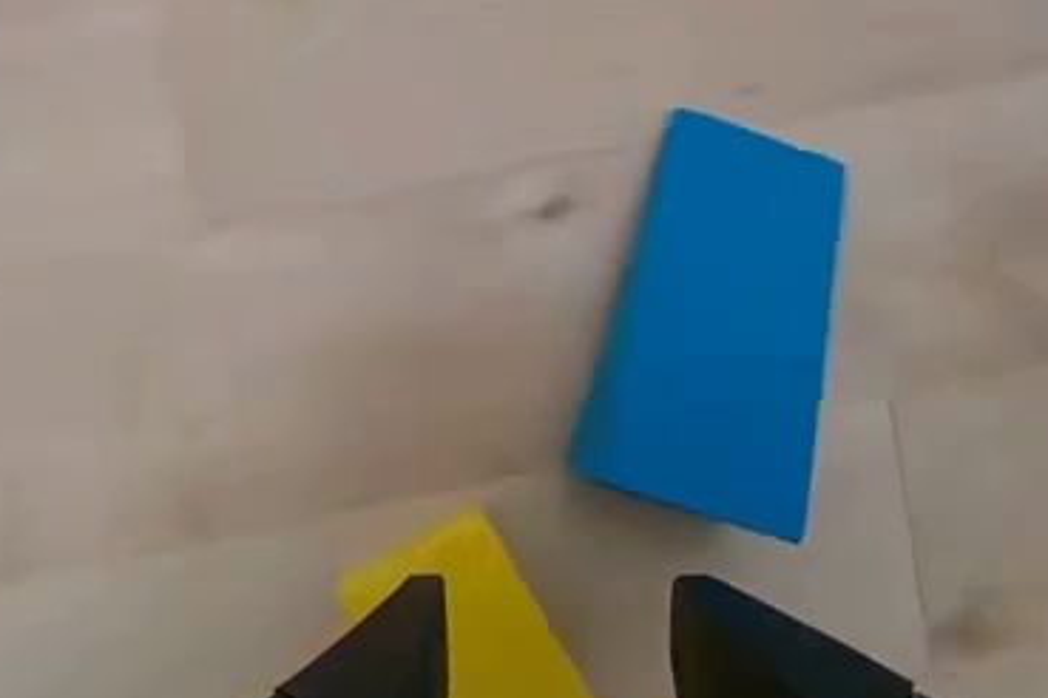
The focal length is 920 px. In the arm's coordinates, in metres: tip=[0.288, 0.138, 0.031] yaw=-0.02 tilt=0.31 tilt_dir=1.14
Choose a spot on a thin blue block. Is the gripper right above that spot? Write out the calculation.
Thin blue block: pixel (694, 441)
Where the gripper would land: (516, 588)
Error right in the picture: about 0.025 m
Error up in the picture: about 0.021 m
Picture right, in the arm's axes = (cos(yaw), sin(yaw)) = (cos(-0.02), sin(-0.02)) = (1.000, -0.020)
Picture up, in the arm's axes = (-sin(yaw), cos(yaw)) = (0.020, 1.000)
Move = error right * picture right + error up * picture up = 0.025 * (1.000, -0.020) + 0.021 * (0.020, 1.000) = (0.025, 0.021) m
Target = tip + move = (0.288, 0.138) + (0.025, 0.021) = (0.313, 0.159) m
Distance to move = sqrt(0.025^2 + 0.021^2) = 0.033 m
Lined up (within 0.02 m)? 0.033 >= 0.02, so no
